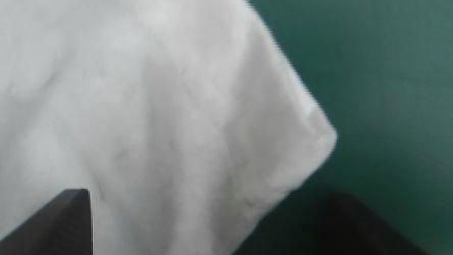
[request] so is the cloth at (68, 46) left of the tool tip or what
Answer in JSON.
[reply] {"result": true}
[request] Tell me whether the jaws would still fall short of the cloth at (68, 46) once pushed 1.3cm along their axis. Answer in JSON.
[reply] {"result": true}
